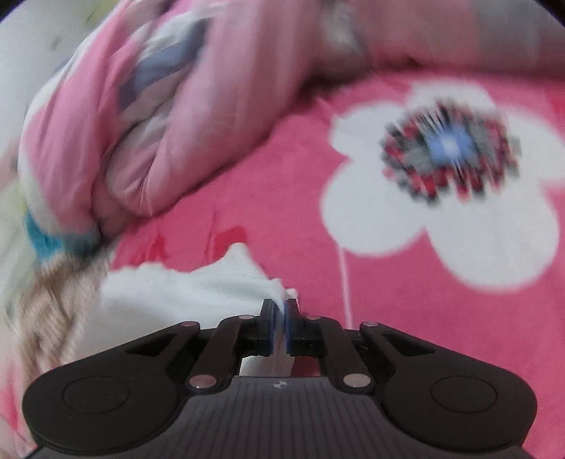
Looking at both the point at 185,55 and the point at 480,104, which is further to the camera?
the point at 185,55

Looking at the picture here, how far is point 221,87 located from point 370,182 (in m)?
0.214

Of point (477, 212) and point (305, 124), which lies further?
point (305, 124)

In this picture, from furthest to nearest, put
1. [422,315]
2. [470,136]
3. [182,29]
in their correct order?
[182,29]
[470,136]
[422,315]

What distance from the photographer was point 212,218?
27.9 cm

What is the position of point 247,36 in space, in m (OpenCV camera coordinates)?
(-0.040, -0.245, 0.248)

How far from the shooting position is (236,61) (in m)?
0.263

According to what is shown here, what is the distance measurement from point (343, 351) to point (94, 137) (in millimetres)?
396

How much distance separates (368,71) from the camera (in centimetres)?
30.4

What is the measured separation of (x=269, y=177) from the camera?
26.7 cm

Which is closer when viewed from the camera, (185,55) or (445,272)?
(445,272)

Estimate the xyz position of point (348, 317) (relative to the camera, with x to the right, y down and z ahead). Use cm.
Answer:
(3.9, 4.4, 14.1)

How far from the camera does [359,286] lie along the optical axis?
0.150 metres

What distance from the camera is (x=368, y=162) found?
20.9cm

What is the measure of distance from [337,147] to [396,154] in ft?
0.209

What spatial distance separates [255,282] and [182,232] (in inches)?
7.33

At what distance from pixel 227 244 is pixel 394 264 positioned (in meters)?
0.148

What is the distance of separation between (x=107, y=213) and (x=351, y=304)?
0.439m

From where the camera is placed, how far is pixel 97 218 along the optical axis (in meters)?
0.401

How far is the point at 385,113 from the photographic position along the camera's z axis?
23.9 cm

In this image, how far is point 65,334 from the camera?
0.310 meters

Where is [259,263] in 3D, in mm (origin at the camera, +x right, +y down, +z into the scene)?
(-16, 19, 205)

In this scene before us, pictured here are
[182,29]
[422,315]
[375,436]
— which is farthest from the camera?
[182,29]
